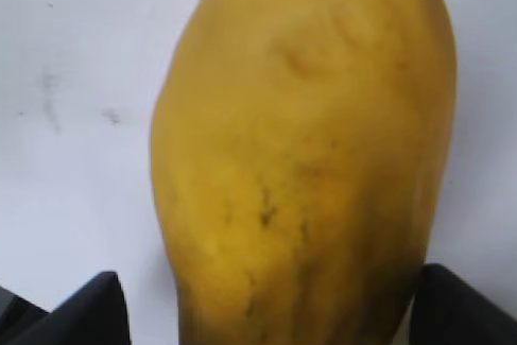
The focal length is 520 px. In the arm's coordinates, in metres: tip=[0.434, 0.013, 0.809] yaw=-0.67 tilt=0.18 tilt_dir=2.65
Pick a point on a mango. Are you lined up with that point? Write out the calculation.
Mango: pixel (306, 179)
Going straight down, the gripper lands at: (270, 311)
Error right in the image ≈ 0.009 m
Error up in the image ≈ 0.039 m
Image right, in the arm's axes = (cos(yaw), sin(yaw)) = (cos(-0.67), sin(-0.67)) = (0.784, -0.621)
Image up, in the arm's axes = (-sin(yaw), cos(yaw)) = (0.621, 0.784)
Move = error right × image right + error up × image up = 0.009 × (0.784, -0.621) + 0.039 × (0.621, 0.784) = (0.031, 0.025) m
Goal = tip + move = (0.434, 0.013) + (0.031, 0.025) = (0.465, 0.038) m
Length of the move = √(0.031² + 0.025²) = 0.040 m
Lined up (within 0.02 m)? 0.040 ≥ 0.02, so no
